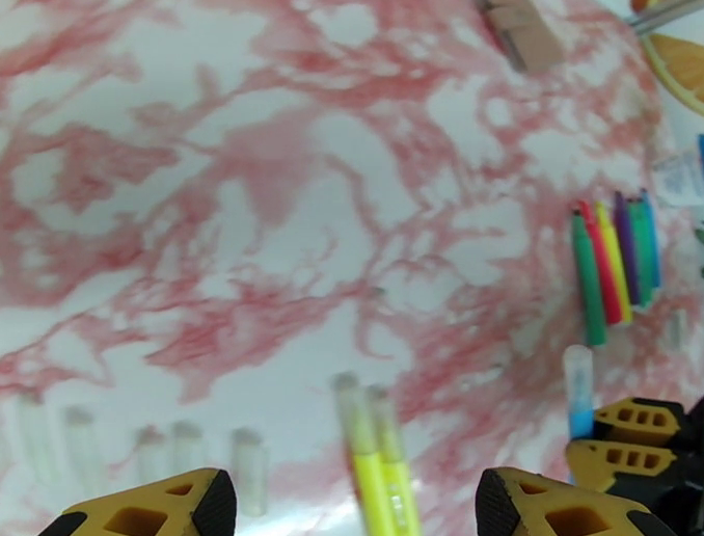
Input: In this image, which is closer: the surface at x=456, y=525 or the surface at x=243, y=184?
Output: surface at x=243, y=184
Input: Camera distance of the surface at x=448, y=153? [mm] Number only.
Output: 284
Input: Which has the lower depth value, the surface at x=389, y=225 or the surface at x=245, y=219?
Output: surface at x=245, y=219
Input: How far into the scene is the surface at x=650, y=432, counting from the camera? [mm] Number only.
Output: 189
